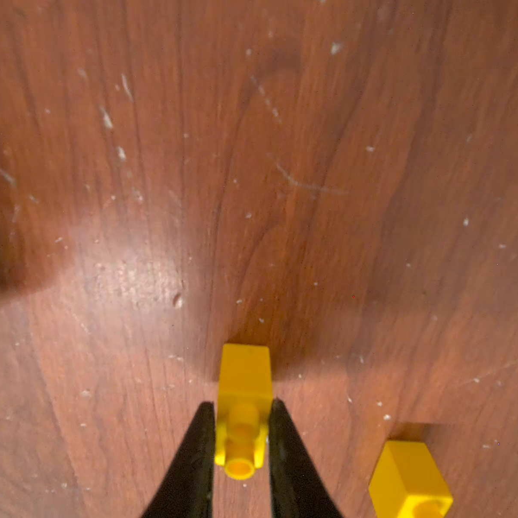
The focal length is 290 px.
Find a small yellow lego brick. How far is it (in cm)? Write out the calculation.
Pixel: (409, 490)
Endpoints: (371, 479), (443, 479)
Size in the image = 443 - 371 = 72 px
True size ~ 2.7 cm
Distance from the camera = focal length * true size / size in the image = 290 * 2.7 / 72 = 10.9 cm
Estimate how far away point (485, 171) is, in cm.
7.2
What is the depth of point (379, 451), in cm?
11.6
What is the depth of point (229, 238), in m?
0.081
